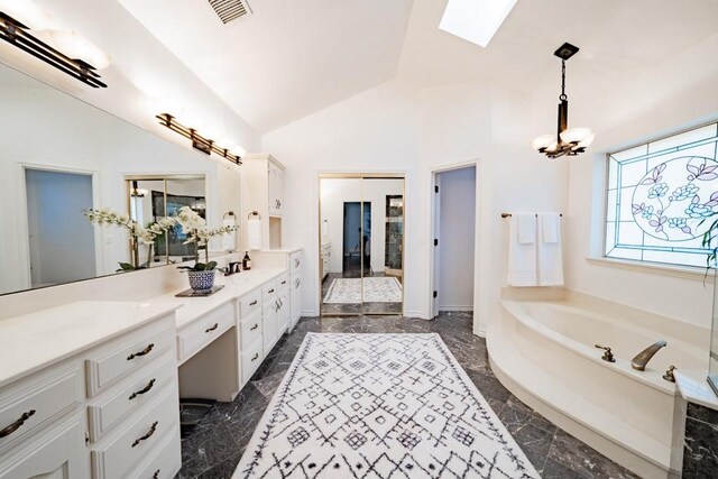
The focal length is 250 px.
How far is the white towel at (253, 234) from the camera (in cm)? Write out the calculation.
Opposite edges: (254, 219), (254, 249)
True span: about 36.1 cm
Span in the image = 249 - 219 = 30 px
Depth = focal length * true span / span in the image = 250 * 36.1 / 30 = 300.8 cm
